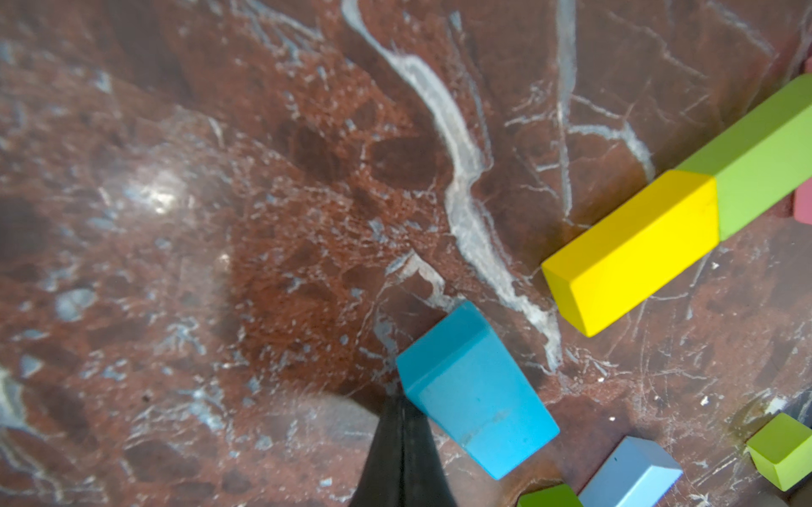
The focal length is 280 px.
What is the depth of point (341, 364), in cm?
8.6
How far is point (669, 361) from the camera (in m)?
0.13
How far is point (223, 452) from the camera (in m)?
0.09
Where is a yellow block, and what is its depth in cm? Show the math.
Position in the image: (658, 233)
Opposite edges: (612, 212), (665, 284)
Size in the image = √((665 - 612)² + (284 - 212)²) = 89 px
Actual size ≈ 2.7 cm
Depth = focal length × actual size / size in the image = 280 × 2.7 / 89 = 8.5 cm
